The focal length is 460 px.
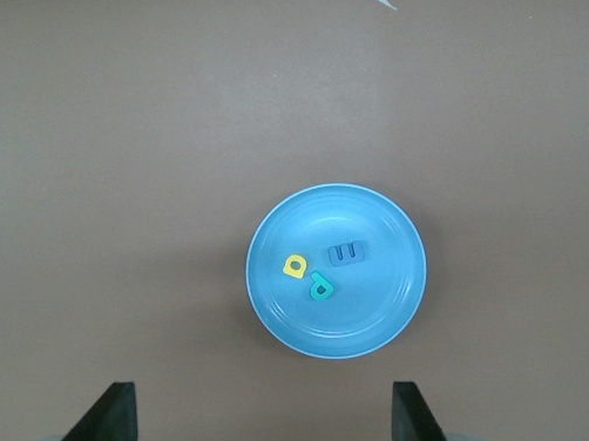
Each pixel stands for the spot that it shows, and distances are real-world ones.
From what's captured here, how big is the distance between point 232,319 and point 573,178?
1.368 ft

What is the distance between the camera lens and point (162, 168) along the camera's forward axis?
20.01 inches

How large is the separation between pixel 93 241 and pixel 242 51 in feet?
0.893

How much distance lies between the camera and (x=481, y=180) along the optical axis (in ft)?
1.663

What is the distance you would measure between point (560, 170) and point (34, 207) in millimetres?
595

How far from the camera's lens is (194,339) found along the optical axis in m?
0.532

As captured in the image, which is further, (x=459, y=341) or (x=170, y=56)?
(x=459, y=341)

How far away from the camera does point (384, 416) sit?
1.776ft

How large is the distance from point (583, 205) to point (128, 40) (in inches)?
21.17

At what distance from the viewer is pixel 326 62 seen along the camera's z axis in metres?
0.493

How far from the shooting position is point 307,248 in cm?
51.1

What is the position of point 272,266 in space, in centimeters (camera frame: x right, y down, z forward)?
(-2.4, 5.2, 51.0)

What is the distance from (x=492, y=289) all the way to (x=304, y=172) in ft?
0.833

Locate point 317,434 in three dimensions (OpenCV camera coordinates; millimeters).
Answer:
(28, 258, 545)

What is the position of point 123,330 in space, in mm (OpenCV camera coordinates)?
(-201, 129, 531)

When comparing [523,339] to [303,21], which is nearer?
[303,21]

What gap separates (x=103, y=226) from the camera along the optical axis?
517 millimetres

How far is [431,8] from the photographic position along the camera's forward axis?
1.592 feet

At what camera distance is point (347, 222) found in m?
0.507

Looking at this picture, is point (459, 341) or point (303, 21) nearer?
point (303, 21)

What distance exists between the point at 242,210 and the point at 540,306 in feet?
1.186
